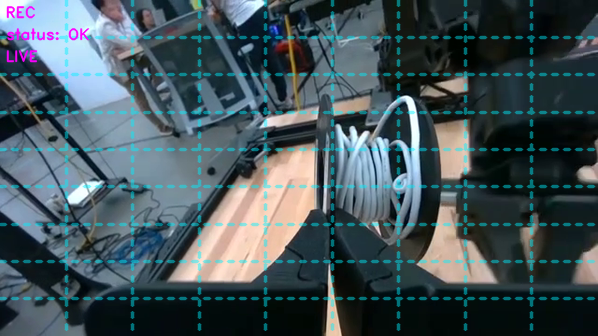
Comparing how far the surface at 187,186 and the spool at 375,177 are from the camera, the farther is the surface at 187,186.
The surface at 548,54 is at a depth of 0.6 feet.
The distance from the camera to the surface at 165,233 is 6.6 feet.
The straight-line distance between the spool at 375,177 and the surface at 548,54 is 0.5 feet.
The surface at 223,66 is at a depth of 6.9 feet.
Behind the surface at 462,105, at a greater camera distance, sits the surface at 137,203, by 6.4 feet.
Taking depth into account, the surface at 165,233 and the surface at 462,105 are 6.4 feet apart.
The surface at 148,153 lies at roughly 11.3 feet from the camera.
